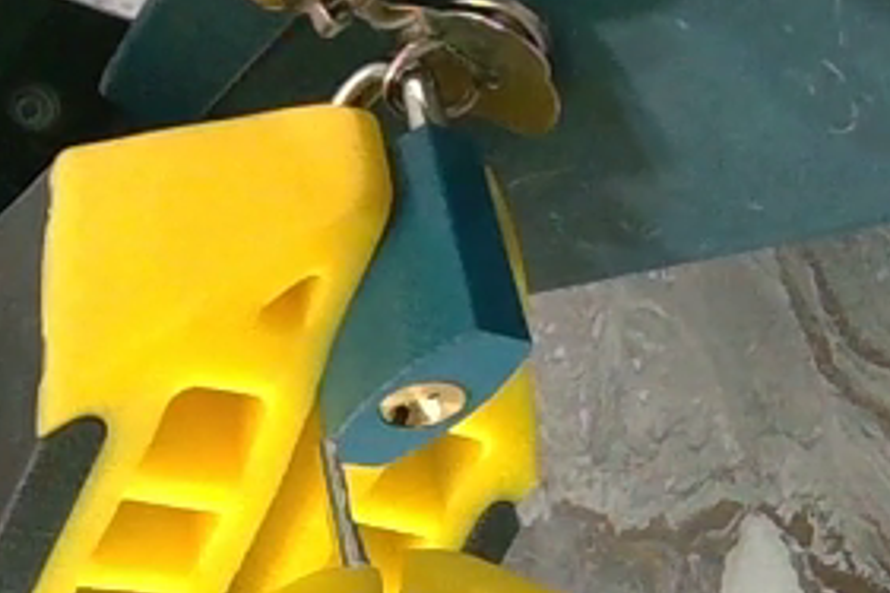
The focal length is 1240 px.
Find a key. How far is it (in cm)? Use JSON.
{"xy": [346, 508], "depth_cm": 11.9}
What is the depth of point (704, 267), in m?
0.220
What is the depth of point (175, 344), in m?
0.110
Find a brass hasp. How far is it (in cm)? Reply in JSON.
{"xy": [387, 17], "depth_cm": 12.1}
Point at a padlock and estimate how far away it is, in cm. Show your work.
Position in the image: (419, 271)
Edges: (417, 447), (442, 115)
Apparent span = √((442 - 417)² + (447 - 115)²) = 333 px
True span ≈ 3.1 cm
Distance = focal length × true span / apparent span = 1240 × 3.1 / 333 = 11.5 cm
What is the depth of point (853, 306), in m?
0.182
